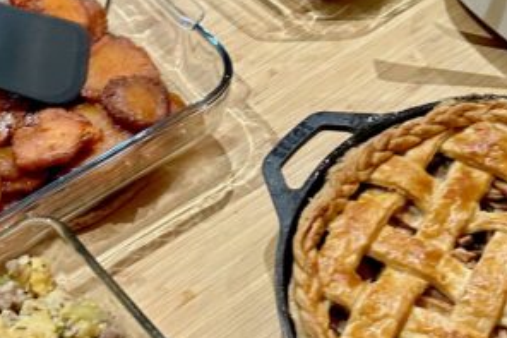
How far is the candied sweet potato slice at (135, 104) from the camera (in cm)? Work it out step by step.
Edges: (100, 102), (171, 102)
Real size ≈ 5.5 cm
Apparent size = 171 - 100 = 71 px
Focal length ≈ 1250 px
Distance from the camera = focal length × real size / apparent size = 1250 × 5.5 / 71 = 96.8 cm
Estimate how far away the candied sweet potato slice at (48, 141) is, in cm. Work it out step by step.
Edges: (10, 139), (95, 139)
Real size ≈ 6.4 cm
Apparent size = 95 - 10 = 85 px
Distance from the camera = focal length × real size / apparent size = 1250 × 6.4 / 85 = 94.1 cm
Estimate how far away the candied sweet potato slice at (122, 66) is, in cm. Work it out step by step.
Edges: (86, 82), (162, 82)
Real size ≈ 6.1 cm
Apparent size = 162 - 86 = 76 px
Distance from the camera = focal length × real size / apparent size = 1250 × 6.1 / 76 = 100.3 cm
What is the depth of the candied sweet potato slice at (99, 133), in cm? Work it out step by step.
Edges: (83, 101), (99, 155)
Real size ≈ 4.3 cm
Apparent size = √((99 - 83)² + (155 - 101)²) = 56 px
Distance from the camera = focal length × real size / apparent size = 1250 × 4.3 / 56 = 96.0 cm
